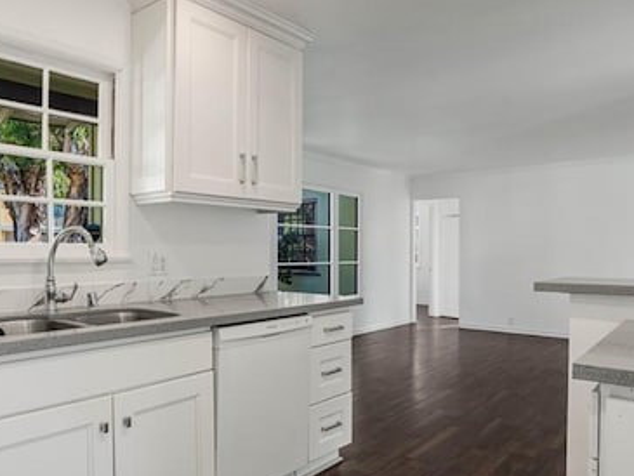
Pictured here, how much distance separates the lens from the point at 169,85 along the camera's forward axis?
2.34m

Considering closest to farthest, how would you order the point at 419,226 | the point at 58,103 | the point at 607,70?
1. the point at 58,103
2. the point at 607,70
3. the point at 419,226

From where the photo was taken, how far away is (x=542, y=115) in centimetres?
478

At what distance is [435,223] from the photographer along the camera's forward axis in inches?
380

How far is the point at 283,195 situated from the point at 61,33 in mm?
1327

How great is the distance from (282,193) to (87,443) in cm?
163

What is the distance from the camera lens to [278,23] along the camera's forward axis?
2.78 m

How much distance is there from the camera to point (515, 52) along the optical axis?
334 centimetres

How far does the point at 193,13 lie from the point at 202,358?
154 cm

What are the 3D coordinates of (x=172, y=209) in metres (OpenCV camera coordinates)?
(-0.76, -0.15, 2.71)

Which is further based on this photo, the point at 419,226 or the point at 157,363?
the point at 419,226

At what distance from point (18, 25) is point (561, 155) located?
6173mm

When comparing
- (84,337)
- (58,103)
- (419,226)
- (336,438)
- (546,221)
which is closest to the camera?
(84,337)

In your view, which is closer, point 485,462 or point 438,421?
point 485,462

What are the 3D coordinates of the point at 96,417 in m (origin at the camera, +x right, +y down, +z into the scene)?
(-0.74, 0.60, 1.71)

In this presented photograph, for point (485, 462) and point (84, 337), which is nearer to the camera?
point (84, 337)

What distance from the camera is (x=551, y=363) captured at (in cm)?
561

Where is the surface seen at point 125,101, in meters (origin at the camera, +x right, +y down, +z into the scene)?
(-0.93, -0.66, 2.49)

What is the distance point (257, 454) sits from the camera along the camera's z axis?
7.69ft

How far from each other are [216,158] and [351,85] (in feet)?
5.68

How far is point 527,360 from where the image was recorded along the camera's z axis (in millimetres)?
5754

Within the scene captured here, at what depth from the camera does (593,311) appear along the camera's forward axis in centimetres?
220

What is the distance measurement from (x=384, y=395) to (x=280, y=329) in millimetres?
2178
